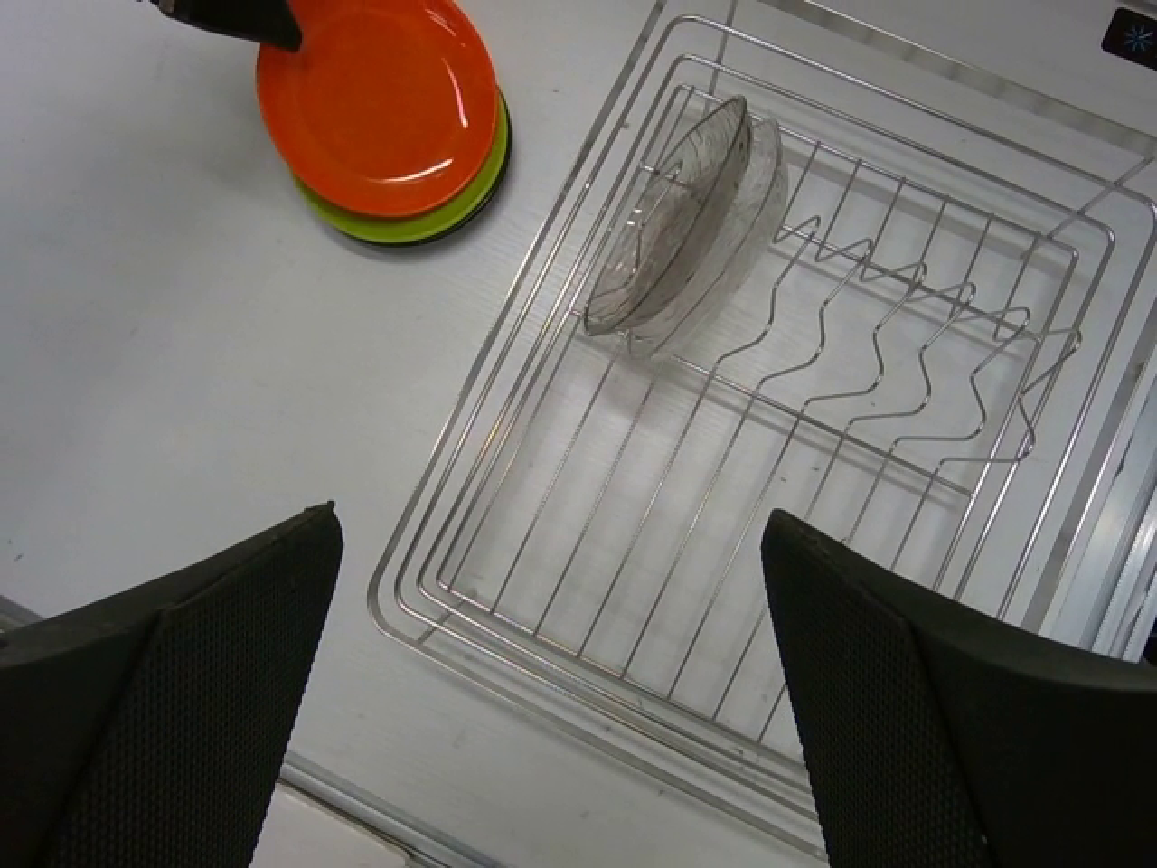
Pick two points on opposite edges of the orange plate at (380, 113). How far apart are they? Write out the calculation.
Real size ≈ 14.8 cm
Edges: (263, 108), (498, 108)
Size in the image = 498 - 263 = 235 px
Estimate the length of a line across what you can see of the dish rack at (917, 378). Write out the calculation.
Real size ≈ 52.1 cm
Edges: (628, 763), (970, 69)
Size in the image = √((970 - 628)² + (763 - 69)²) = 774 px
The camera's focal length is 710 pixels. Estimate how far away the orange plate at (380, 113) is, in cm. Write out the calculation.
Distance from the camera = focal length × real size / size in the image = 710 × 14.8 / 235 = 44.7 cm
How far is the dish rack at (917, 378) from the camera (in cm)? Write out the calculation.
Distance from the camera = focal length × real size / size in the image = 710 × 52.1 / 774 = 47.8 cm
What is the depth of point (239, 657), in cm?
10.5
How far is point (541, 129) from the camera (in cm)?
49.5
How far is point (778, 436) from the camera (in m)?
0.465
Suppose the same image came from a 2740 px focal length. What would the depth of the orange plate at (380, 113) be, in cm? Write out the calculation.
Distance from the camera = focal length × real size / size in the image = 2740 × 14.8 / 235 = 172.6 cm
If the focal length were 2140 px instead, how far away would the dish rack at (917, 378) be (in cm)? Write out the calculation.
Distance from the camera = focal length × real size / size in the image = 2140 × 52.1 / 774 = 144.0 cm
